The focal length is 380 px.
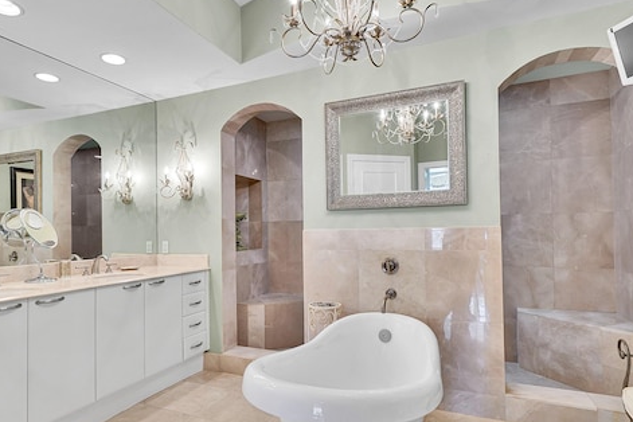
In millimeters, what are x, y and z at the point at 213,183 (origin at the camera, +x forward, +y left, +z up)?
(3190, 897, 232)

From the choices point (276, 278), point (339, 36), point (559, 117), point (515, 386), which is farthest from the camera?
point (276, 278)

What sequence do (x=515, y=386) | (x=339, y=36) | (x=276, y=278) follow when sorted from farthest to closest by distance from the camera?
(x=276, y=278) > (x=515, y=386) > (x=339, y=36)

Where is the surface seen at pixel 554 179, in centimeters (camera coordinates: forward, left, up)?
(331, -195, 25)

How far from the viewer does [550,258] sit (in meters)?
3.29

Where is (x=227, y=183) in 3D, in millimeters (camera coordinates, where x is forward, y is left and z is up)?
(3249, 783, 236)

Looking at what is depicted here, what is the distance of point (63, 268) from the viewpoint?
2665 mm

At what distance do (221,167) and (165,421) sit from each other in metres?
1.92

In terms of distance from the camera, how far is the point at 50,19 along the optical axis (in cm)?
201

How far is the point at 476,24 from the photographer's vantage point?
242 cm

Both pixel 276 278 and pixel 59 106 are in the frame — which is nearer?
pixel 59 106

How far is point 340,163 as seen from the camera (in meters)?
2.79

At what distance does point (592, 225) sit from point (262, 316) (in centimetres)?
282

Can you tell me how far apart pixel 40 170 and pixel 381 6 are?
2.51 metres

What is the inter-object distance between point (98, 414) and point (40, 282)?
89 cm

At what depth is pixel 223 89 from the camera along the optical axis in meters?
3.19

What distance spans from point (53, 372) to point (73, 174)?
156cm

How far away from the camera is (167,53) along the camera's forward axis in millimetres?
2516

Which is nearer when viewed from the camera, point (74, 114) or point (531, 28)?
point (531, 28)

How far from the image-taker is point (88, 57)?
2470 mm

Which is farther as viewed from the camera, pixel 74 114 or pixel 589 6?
pixel 74 114

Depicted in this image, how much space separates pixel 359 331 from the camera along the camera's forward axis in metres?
2.22

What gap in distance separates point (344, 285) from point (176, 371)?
58.1 inches
